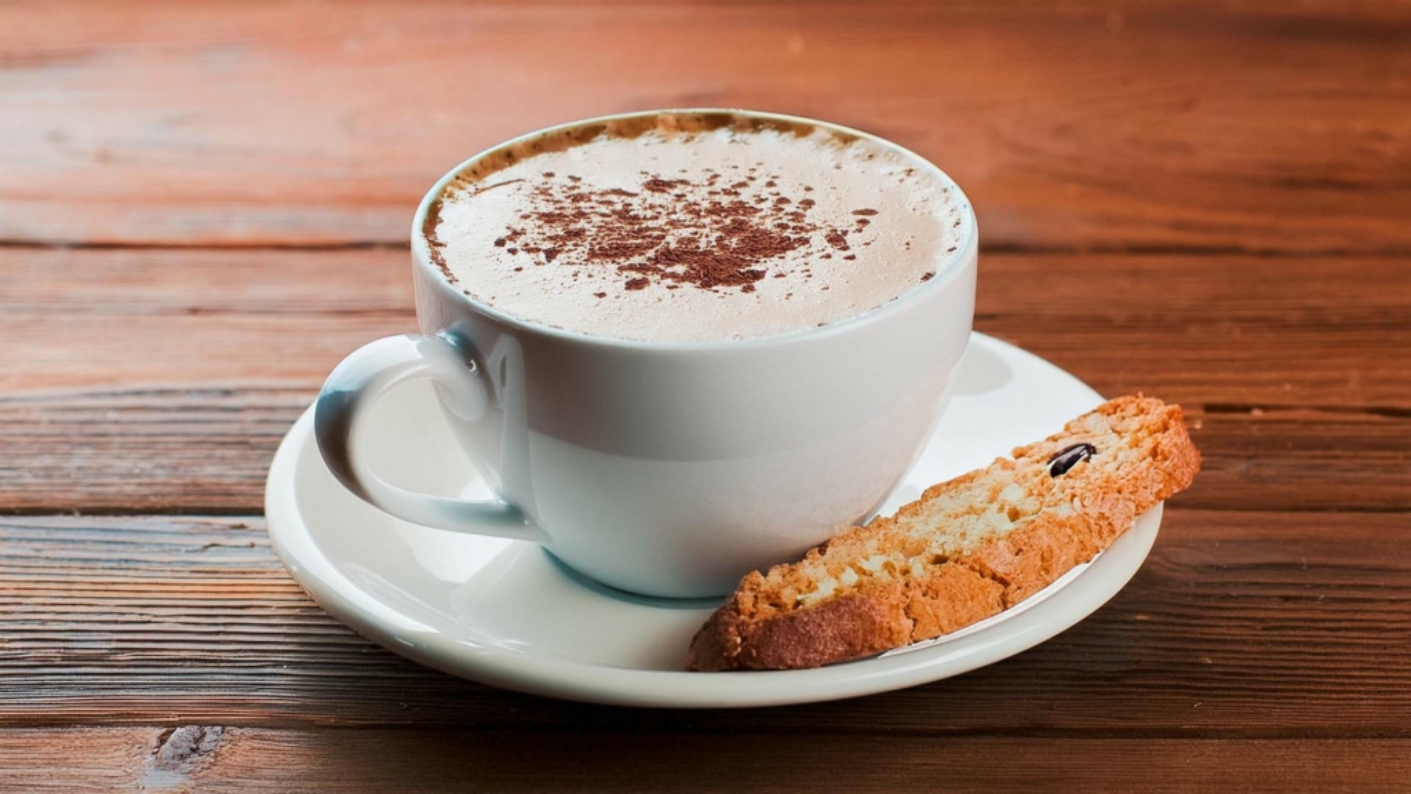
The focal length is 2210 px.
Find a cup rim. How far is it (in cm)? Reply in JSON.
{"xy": [704, 345], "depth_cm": 35.2}
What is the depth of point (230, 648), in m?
0.396
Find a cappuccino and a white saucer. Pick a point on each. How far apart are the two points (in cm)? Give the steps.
Cappuccino: at (693, 228), depth ≈ 39.8 cm
White saucer: at (626, 630), depth ≈ 38.1 cm
Offset in the image plane ≈ 7.2 cm
Depth offset = 39.8 - 38.1 = 1.7 cm
Distance = sqrt(offset in the image plane^2 + depth offset^2) = sqrt(7.2^2 + 1.7^2) = 7.4 cm
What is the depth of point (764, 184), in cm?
42.0
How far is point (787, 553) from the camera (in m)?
0.387
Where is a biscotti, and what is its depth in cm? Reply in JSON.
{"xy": [958, 545], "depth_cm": 37.3}
